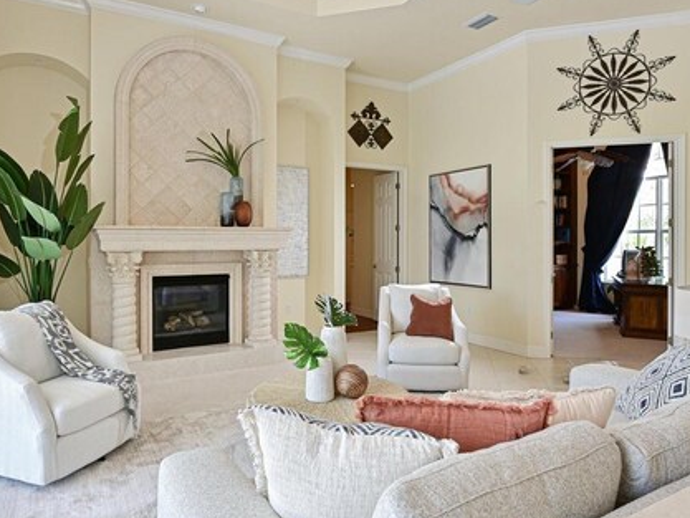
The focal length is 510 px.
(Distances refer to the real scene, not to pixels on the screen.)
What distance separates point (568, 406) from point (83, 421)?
7.63ft

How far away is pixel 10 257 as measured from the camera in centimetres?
417

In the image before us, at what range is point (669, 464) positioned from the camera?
122 centimetres

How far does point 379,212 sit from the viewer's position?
7.51m

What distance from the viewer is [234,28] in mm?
4914

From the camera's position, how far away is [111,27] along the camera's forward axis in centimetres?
436

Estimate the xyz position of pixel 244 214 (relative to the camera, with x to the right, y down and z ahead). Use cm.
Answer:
(-99, -44, 488)

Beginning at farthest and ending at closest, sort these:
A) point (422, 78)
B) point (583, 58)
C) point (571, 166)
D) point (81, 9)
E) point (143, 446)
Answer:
1. point (571, 166)
2. point (422, 78)
3. point (583, 58)
4. point (81, 9)
5. point (143, 446)

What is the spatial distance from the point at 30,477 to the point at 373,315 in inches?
233

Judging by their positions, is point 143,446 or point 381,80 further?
point 381,80

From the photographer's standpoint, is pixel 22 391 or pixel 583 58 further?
pixel 583 58

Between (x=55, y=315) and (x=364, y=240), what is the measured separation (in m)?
5.44

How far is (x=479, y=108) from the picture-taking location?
19.5ft

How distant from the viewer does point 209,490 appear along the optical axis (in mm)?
1272

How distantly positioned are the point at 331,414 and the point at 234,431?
1033 mm

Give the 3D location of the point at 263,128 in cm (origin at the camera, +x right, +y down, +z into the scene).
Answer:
(-84, -135, 515)

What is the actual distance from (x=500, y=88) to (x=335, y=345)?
405 cm

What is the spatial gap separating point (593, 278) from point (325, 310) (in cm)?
756

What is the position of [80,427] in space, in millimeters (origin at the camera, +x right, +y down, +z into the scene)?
(-1374, 870, 2580)

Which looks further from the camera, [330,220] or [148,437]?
[330,220]

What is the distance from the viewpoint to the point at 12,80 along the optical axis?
13.9 ft

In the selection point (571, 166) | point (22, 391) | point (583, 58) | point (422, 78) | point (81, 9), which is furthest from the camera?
point (571, 166)

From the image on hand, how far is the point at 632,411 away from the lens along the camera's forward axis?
2300 millimetres
